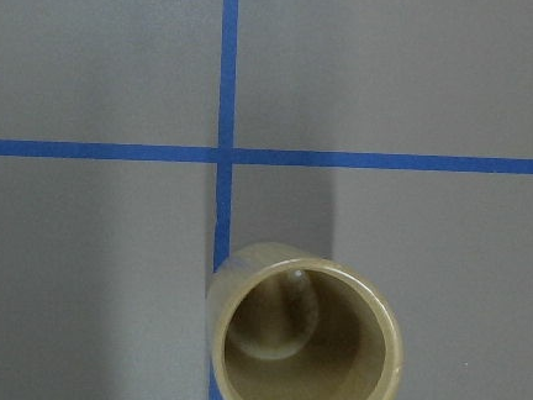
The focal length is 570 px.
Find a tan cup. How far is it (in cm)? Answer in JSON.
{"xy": [307, 340], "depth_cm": 36.0}
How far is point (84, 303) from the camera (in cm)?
36.4
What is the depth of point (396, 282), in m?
0.38
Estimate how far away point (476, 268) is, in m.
0.38
